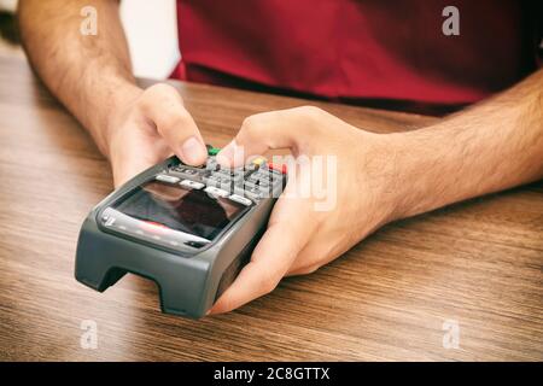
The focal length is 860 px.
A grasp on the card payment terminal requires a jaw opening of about 0.077 meters.
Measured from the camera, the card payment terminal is 0.431 meters away.
